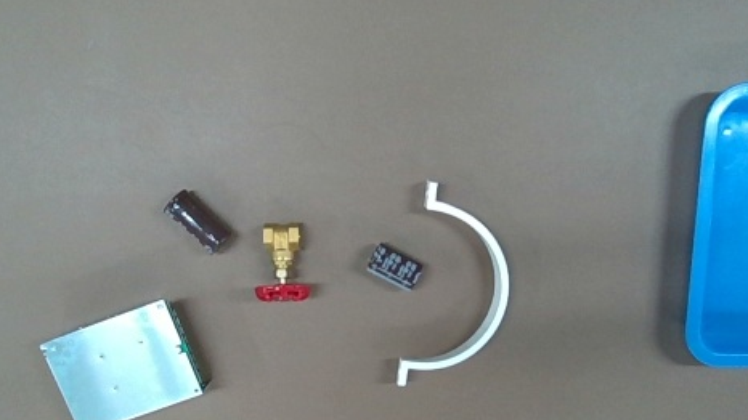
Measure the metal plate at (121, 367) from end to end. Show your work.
Actual span ≈ 13.0 cm
Endpoints: (61, 390), (186, 345)
Apparent span = √((186 - 61)² + (390 - 345)²) = 133 px
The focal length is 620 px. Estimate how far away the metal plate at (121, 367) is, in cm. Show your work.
Distance = focal length × actual span / apparent span = 620 × 13.0 / 133 = 60.6 cm
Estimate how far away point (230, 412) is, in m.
0.64
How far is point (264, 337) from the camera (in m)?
0.62
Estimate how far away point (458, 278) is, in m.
0.61
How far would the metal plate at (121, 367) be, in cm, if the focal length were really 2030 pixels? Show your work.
Distance = focal length × actual span / apparent span = 2030 × 13.0 / 133 = 198.4 cm
